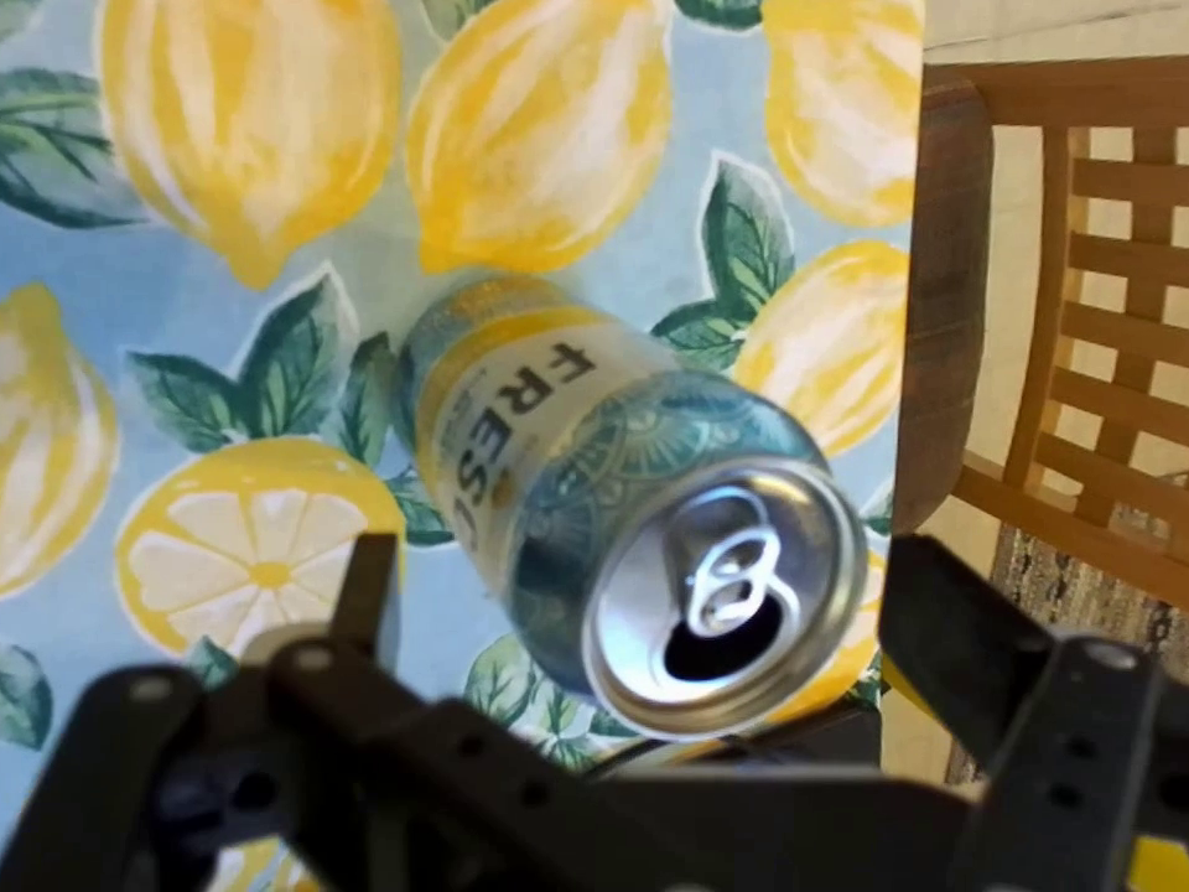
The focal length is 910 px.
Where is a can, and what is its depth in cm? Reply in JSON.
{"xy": [655, 524], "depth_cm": 14.4}
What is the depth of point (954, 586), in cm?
13.9
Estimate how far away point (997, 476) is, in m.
0.754
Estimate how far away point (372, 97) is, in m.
0.221
